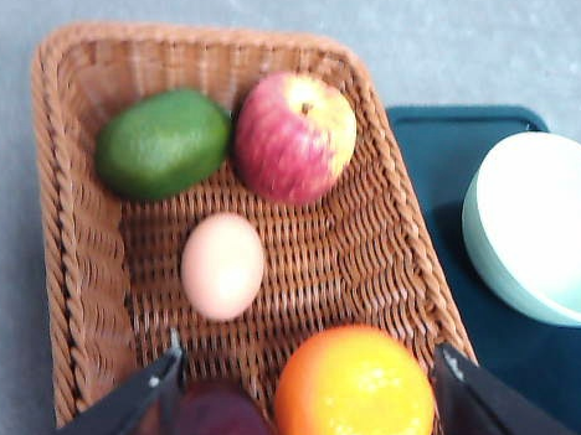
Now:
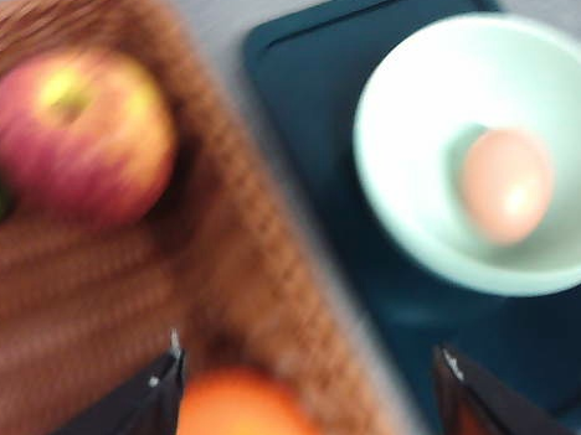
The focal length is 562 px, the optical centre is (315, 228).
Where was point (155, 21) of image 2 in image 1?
[357, 77]
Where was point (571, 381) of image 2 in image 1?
out of view
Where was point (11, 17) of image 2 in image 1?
[266, 46]
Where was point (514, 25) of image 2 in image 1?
[579, 152]
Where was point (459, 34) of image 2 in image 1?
[542, 147]
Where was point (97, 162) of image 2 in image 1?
[318, 149]
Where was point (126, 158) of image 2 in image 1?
[333, 152]
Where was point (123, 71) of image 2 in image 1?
[343, 98]
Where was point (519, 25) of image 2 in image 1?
out of view
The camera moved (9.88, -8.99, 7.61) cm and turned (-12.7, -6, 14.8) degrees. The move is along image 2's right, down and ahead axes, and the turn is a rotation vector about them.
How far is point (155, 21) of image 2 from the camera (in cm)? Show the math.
Match in image 1: (357, 77)
Lens distortion: small
With the camera's turn undone = (357, 77) rotated by (12.7, 6, -14.8) degrees = (362, -83)
Disparity in x = 362 - 155 = 207 px
Pixels from centre = 362 - 315 = 47 px
Depth = (focal length * move right - pixels from centre * move ahead) / disparity = (562 * 9.88 - 47 * 7.61) / 207 = (5552.56 - 357.67) / 207 = 5194.89 / 207 = 25.1 cm
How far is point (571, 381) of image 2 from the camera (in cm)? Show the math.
Match in image 1: out of view, so can't triangulate
Depth ≈ 29.0 cm
